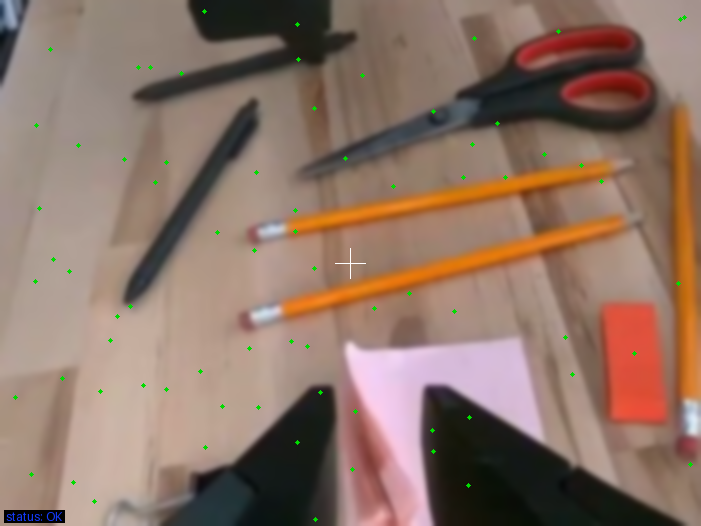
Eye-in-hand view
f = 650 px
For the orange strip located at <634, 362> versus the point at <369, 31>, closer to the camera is the orange strip located at <634, 362>.
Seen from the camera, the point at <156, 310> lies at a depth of 31 cm.
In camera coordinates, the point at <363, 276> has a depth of 30 cm.
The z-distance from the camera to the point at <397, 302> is 29 cm.
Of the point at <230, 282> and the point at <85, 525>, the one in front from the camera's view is the point at <85, 525>.
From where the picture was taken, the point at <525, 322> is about 28 cm away.
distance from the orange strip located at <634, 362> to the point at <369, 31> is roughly 27 cm
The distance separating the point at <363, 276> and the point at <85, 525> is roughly 16 cm.
